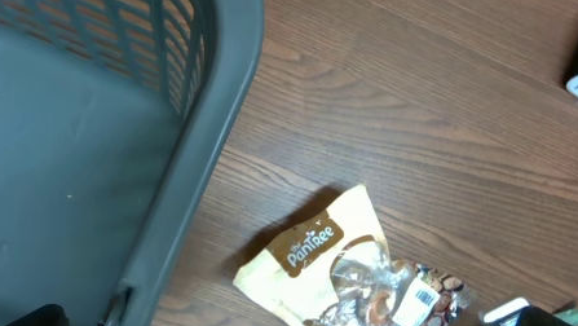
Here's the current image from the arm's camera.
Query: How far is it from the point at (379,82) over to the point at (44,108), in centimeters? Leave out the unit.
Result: 34.2
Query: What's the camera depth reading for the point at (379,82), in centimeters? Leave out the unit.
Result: 47.1
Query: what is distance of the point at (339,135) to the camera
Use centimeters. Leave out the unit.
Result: 45.6
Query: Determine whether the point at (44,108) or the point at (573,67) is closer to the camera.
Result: point at (44,108)
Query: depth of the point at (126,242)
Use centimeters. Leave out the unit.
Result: 39.8
